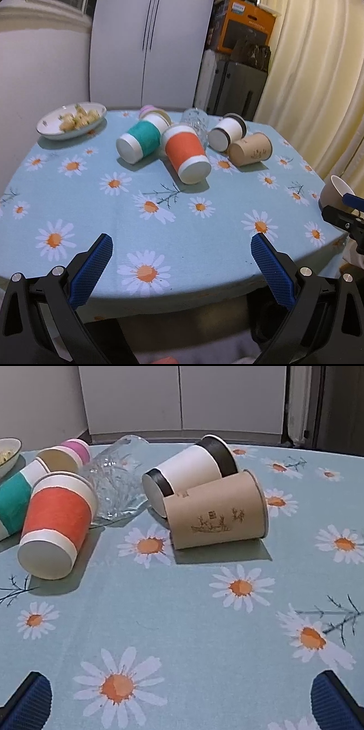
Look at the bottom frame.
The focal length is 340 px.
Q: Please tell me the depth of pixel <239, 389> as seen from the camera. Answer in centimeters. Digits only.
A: 145.7
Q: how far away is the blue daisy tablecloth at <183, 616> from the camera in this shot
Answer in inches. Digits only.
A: 10.4
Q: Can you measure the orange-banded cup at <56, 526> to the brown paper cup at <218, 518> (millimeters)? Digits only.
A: 143
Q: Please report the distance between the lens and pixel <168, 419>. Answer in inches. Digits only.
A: 63.2
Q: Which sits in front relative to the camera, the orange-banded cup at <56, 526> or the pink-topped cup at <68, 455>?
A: orange-banded cup
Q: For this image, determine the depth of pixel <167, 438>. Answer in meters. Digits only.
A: 1.672
